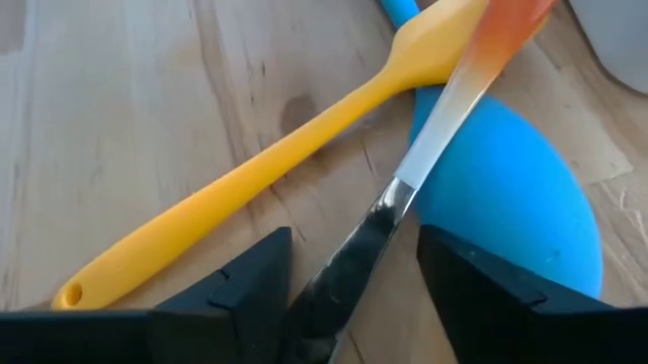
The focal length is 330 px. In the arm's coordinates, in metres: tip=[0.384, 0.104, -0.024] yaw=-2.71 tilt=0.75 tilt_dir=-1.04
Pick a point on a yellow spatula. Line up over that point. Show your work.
Yellow spatula: at (430, 39)
Going straight down, the gripper lands at: (362, 237)
Error right in the image ≈ 0.022 m
Error up in the image ≈ 0.052 m
Image right, in the arm's axes = (cos(yaw), sin(yaw)) = (cos(-2.71), sin(-2.71)) = (-0.908, -0.418)
Image up, in the arm's axes = (-sin(yaw), cos(yaw)) = (0.418, -0.908)
Move = error right × image right + error up × image up = 0.022 × (-0.908, -0.418) + 0.052 × (0.418, -0.908) = (0.002, -0.056) m
Goal = tip + move = (0.384, 0.104) + (0.002, -0.056) = (0.386, 0.048) m
Length of the move = √(0.002² + (-0.056)²) = 0.056 m
Lined up already (within 0.02 m)? 0.056 ≥ 0.02, so no
